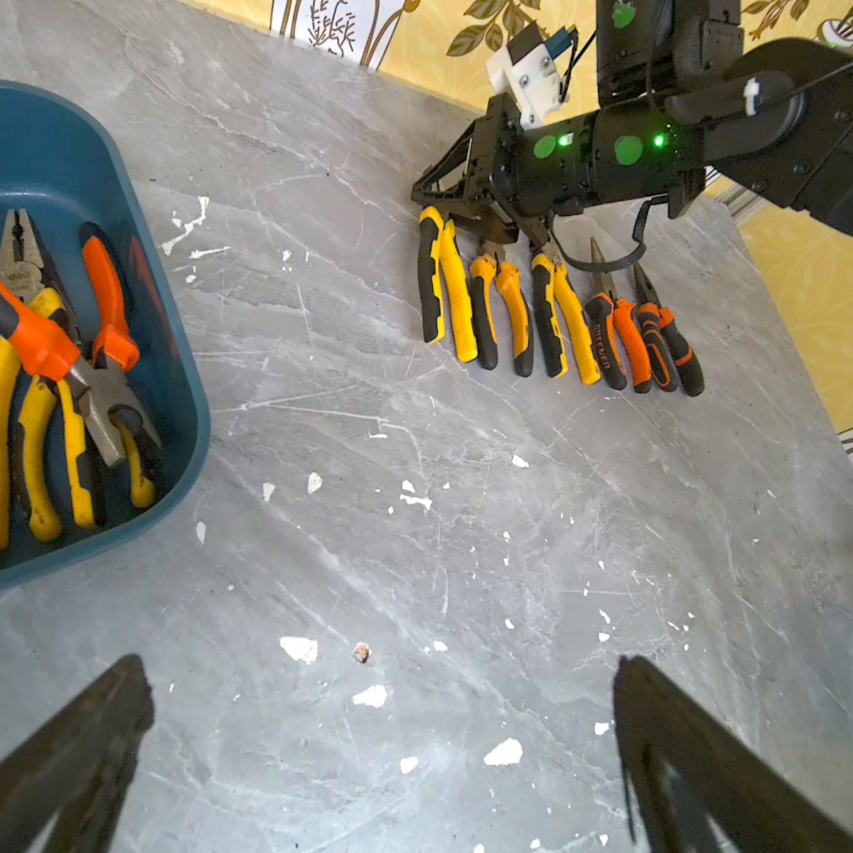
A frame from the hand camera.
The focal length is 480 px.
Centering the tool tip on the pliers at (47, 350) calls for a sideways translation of 153 millimeters to the left.
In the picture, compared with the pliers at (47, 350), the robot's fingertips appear lower.
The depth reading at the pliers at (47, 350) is 221 millimeters.
